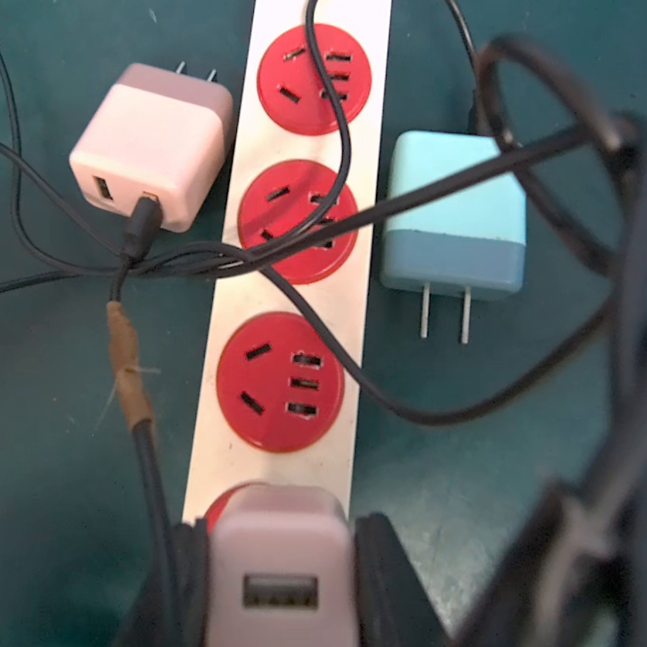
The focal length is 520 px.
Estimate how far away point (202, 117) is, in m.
0.18
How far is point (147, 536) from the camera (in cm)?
18.1
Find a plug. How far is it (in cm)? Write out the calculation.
Position in the image: (160, 130)
Opposite edges: (118, 213), (189, 76)
Size in pixels = √((189 − 118)² + (213 − 76)²) = 154 px
Actual size ≈ 5.3 cm
Distance = focal length × actual size / size in pixels = 520 × 5.3 / 154 = 17.9 cm
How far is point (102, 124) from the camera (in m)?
0.18
